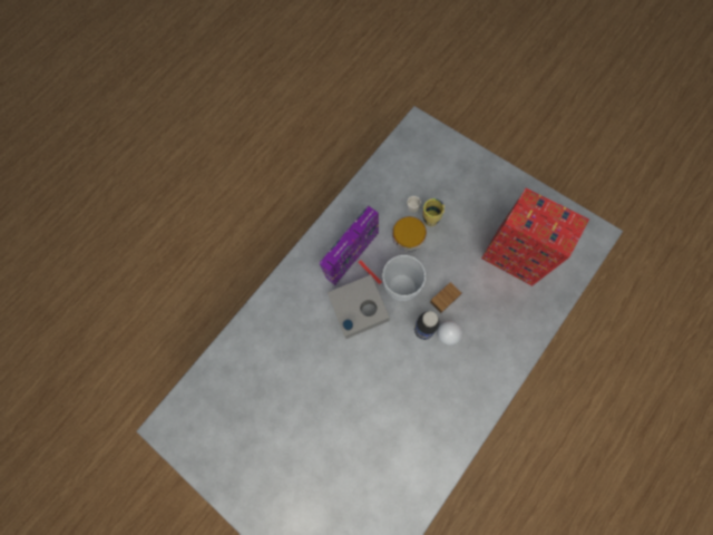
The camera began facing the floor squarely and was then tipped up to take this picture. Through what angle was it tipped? 18 degrees
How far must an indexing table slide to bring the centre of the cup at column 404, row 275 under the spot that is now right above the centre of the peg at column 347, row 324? 6.5 inches
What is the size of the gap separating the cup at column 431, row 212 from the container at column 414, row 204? 0.7 inches
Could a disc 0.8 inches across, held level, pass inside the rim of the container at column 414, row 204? yes
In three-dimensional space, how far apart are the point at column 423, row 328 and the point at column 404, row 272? 7.2 inches
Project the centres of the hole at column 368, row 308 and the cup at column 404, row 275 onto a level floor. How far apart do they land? 4.0 inches
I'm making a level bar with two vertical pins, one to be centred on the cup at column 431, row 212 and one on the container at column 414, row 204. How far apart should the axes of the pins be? 2.3 inches
